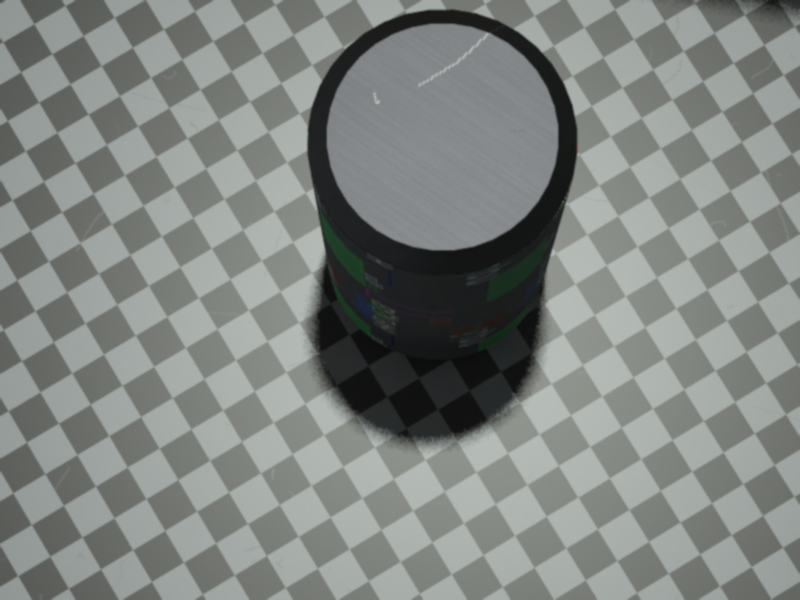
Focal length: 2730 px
Input: Along the camera's depth axis, how much farther is pixel [101, 374] than pixel [574, 130]? Measure in cm. Return JSON.
Output: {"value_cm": 12.5}
Input: Along the camera's depth axis, how much farther is pixel [96, 471] than pixel [504, 41]? Measure in cm. Return JSON.
Output: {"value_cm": 12.2}
Input: Depth estimate for the can at [440, 179], please. Measure in cm. Return JSON.
Output: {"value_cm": 52.7}
